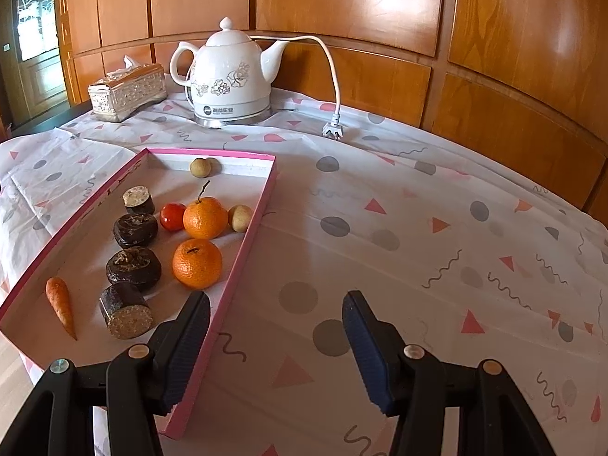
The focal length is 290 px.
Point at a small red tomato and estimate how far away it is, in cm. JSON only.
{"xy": [173, 216], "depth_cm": 25.0}
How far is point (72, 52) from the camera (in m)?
0.948
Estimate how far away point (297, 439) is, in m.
0.133
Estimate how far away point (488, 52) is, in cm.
29.2
